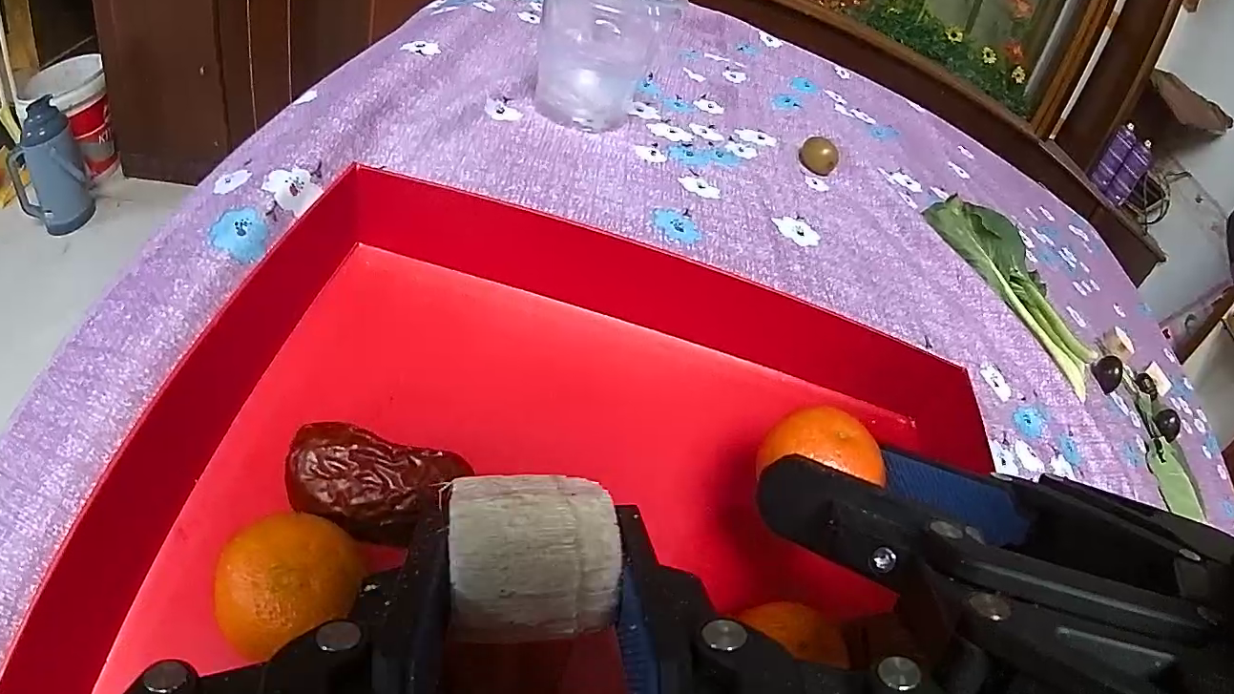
<question>If someone blew on the wrinkled red date from the side facing the middle of the photo, which way would it drift in the image, right or left?</question>
<answer>left</answer>
<question>If things can only be pushed rightward in the camera's view, which of the small green fruit seen at (x=817, y=151) or the wrinkled red date should be pushed to widen the gap between them?</question>
<answer>the small green fruit</answer>
<question>To stretch a string straight from the camera to one object, which needs the shorter string, the pale grey-beige cylindrical chunk or the small green fruit seen at (x=817, y=151)?</question>
<answer>the pale grey-beige cylindrical chunk</answer>
<question>Does the orange seen at (x=815, y=438) lie within pixel columns 0 to width / 2?</question>
<answer>no</answer>
<question>If a hook dragged the orange seen at (x=815, y=438) horizontally until it lined up with the picture's centre, would it move right or left?</question>
<answer>left</answer>
